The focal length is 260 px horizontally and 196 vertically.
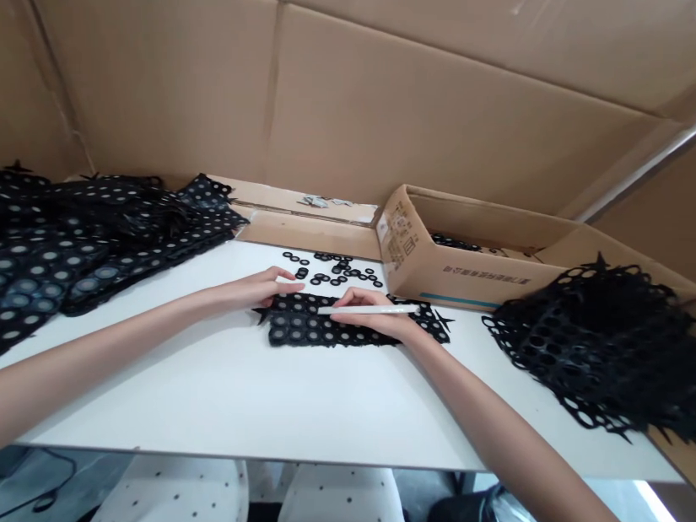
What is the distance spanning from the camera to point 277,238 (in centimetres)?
53.4

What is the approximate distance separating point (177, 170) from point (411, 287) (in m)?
0.582

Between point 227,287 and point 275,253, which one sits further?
point 275,253

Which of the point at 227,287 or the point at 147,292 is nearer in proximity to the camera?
the point at 227,287

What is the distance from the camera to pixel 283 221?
1.995 ft

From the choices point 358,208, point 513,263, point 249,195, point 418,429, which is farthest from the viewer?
point 358,208

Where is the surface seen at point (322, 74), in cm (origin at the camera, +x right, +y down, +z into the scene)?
(-4.1, -40.7, 41.9)

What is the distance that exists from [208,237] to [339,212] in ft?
1.239

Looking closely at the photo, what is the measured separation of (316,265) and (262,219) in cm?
21.6

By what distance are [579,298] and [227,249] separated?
1.925ft

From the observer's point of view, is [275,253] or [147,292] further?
[275,253]

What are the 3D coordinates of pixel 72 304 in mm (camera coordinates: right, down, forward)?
(-310, 65, 292)

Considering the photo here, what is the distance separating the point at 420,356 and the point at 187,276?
35.4 cm

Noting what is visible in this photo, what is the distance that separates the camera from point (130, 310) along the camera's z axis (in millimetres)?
312

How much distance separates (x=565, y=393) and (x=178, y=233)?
64.0 cm

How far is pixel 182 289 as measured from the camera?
1.169ft

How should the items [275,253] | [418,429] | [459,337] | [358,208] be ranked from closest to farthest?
[418,429] < [459,337] < [275,253] < [358,208]

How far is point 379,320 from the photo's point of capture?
353 mm

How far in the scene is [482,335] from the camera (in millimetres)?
448

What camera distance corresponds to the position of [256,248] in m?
0.496

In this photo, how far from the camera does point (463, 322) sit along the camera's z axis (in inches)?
18.31

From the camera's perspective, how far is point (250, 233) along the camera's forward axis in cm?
53.7

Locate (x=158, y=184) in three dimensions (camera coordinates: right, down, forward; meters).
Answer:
(-0.417, -0.224, 0.562)
